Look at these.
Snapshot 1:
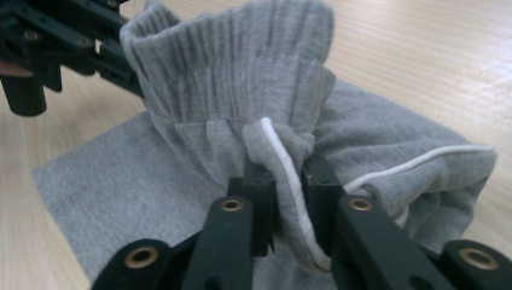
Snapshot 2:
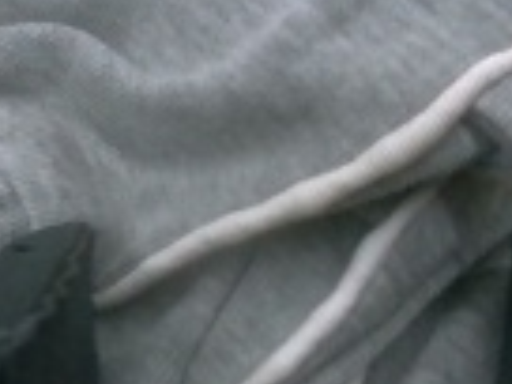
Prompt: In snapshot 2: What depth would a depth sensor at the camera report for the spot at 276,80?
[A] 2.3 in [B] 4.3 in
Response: B

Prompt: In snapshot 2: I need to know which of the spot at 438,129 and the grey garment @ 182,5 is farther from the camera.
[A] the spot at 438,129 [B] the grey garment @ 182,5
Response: B

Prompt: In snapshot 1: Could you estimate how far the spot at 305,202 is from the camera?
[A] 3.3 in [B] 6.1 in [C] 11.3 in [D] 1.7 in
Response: A

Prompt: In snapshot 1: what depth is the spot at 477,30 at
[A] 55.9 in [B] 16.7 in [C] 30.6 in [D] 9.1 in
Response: D

